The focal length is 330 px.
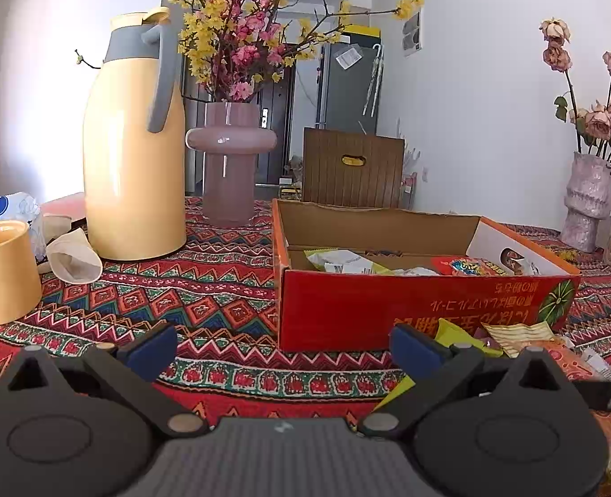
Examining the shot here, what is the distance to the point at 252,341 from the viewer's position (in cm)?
25.9

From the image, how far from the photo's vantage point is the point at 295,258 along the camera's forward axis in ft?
1.389

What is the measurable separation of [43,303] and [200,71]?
0.400 metres

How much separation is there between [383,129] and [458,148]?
1.356m

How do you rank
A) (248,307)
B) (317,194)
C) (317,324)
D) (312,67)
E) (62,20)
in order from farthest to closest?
(312,67)
(62,20)
(317,194)
(248,307)
(317,324)

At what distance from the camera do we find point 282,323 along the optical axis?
0.782ft

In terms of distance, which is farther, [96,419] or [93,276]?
[93,276]

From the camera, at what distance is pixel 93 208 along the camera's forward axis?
34.3 centimetres

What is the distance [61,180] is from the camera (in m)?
2.341

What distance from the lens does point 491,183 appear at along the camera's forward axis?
4.177 feet

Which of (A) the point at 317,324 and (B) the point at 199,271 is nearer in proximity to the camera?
(A) the point at 317,324

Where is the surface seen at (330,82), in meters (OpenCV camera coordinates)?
(0.253, -1.529, 2.823)

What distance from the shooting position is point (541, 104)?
0.903 meters

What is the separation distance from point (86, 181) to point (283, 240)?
0.864ft

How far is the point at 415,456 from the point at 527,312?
29.3 cm

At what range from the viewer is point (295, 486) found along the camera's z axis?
0.141ft

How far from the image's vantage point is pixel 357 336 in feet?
0.817

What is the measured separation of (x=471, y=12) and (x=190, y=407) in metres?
1.906

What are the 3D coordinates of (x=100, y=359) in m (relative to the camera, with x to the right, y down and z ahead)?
(-0.056, 0.031, 0.076)

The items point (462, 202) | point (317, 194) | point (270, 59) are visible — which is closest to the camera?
point (270, 59)

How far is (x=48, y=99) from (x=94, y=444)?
3.274 metres

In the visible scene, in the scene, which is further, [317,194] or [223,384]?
[317,194]

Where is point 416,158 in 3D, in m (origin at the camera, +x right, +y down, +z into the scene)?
(0.744, -0.594, 2.082)
